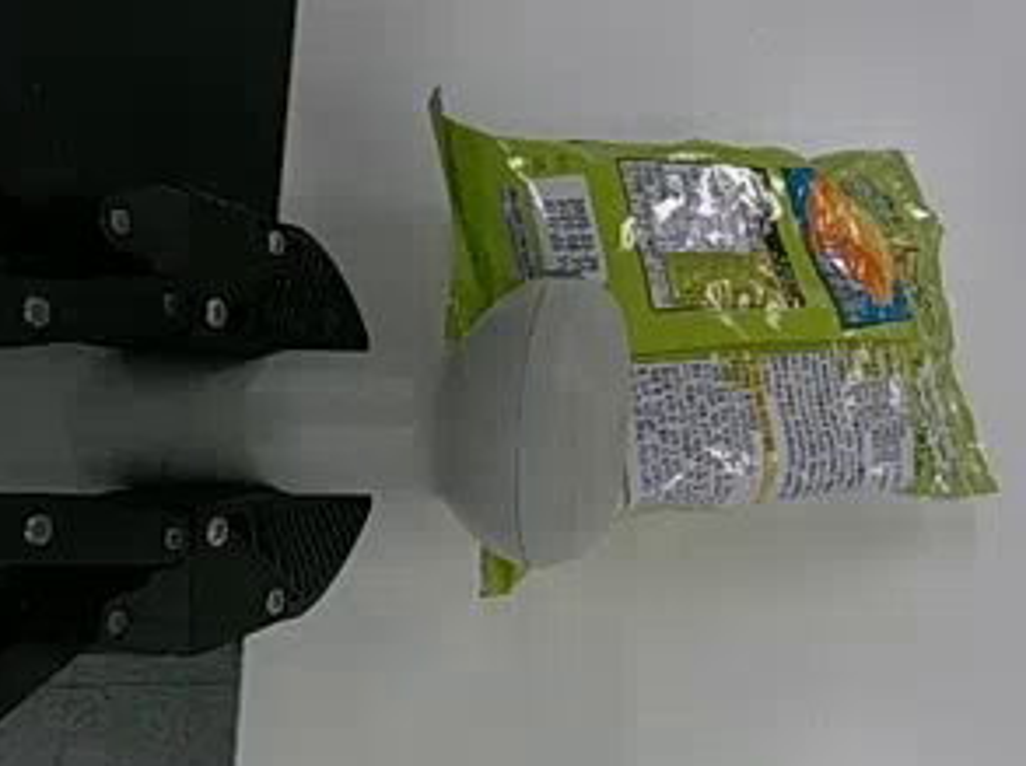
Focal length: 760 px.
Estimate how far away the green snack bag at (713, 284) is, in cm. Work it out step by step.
True size ≈ 14.0 cm
Opposite edges: (707, 143), (723, 506)
Apparent size = √((723 - 707)² + (506 - 143)²) = 363 px
Distance = focal length · true size / apparent size = 760 · 14.0 / 363 = 29.3 cm
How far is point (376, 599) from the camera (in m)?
0.257
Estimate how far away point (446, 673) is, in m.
0.259
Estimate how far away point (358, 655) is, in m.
0.250
